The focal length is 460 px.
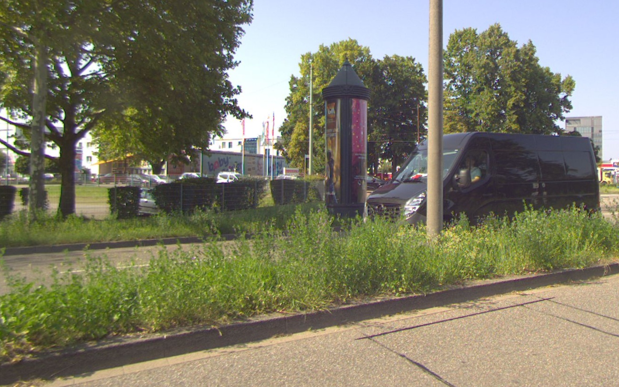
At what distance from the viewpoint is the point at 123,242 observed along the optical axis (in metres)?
11.2

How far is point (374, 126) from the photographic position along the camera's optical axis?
230ft

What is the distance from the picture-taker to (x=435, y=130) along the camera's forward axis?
6.03 metres

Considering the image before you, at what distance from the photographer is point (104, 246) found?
10928mm

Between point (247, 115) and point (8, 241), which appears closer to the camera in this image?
point (8, 241)

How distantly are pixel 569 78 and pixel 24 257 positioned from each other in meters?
71.1

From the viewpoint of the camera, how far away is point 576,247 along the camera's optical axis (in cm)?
657

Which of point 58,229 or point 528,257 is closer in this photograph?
point 528,257

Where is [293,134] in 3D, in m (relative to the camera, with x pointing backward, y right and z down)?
(-77.54, -2.54, -9.41)

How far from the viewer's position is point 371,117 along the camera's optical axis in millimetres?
73426

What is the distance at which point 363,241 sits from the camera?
5.20m

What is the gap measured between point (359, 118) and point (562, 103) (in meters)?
60.9

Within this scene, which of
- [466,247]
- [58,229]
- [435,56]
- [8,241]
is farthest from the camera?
[58,229]

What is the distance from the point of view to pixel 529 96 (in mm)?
60964

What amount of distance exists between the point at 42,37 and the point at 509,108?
5810 centimetres

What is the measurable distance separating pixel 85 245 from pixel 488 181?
871 cm

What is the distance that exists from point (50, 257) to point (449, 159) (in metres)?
8.56

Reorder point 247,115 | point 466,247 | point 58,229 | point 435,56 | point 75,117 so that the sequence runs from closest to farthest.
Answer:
point 435,56, point 466,247, point 58,229, point 247,115, point 75,117

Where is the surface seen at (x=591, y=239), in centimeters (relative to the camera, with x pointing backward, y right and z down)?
(-693, 449, 72)

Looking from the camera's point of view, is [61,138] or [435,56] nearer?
[435,56]

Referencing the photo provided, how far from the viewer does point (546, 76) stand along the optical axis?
64.2 metres

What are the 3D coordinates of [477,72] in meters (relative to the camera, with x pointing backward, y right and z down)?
(-60.43, 22.98, -15.86)

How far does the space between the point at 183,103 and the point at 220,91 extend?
7.65ft
